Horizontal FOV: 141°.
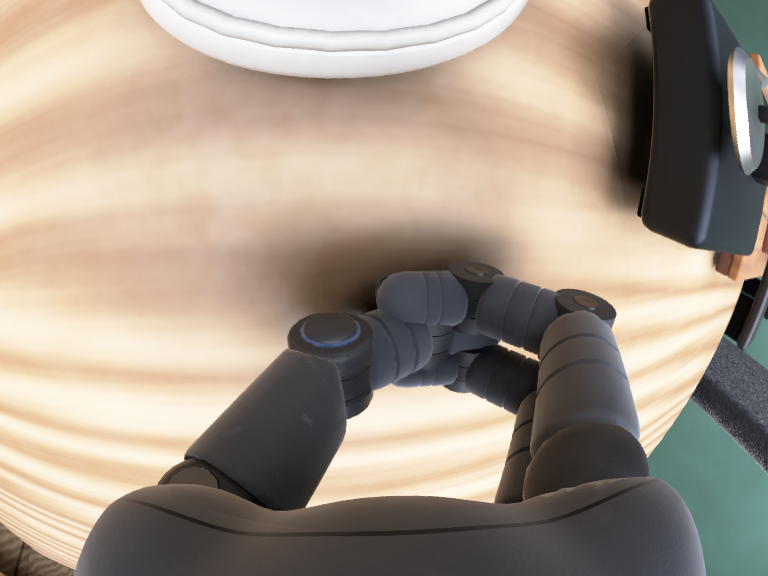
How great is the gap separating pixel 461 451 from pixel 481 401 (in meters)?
0.052

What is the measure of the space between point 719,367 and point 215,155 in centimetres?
105.4

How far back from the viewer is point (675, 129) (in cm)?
8.3

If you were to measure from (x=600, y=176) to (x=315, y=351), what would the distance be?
0.162 metres

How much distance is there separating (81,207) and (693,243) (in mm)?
259

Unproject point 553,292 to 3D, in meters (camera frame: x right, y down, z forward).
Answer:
(0.056, 0.002, 0.094)

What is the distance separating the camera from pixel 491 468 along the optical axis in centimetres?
22.4

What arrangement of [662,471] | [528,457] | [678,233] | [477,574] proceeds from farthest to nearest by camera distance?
[662,471]
[678,233]
[528,457]
[477,574]

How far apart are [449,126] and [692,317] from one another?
14.86 inches

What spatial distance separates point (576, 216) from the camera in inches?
5.43

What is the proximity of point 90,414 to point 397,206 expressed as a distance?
21.4 cm

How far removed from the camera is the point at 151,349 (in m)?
0.115

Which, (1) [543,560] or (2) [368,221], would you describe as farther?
(2) [368,221]

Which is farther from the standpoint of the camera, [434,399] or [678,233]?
[434,399]

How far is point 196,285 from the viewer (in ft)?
0.360

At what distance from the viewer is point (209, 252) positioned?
10.6 centimetres

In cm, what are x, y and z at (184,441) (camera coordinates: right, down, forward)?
(-11.6, 9.0, 14.1)

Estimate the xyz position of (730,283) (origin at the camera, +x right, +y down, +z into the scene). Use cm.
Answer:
(52.6, -0.7, 26.2)

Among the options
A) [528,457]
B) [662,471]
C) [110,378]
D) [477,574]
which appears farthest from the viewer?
[662,471]

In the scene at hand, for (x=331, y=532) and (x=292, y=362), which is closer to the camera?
(x=331, y=532)

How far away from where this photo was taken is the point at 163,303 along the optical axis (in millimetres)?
109

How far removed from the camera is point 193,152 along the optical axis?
0.294 ft

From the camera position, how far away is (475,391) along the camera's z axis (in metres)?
0.116
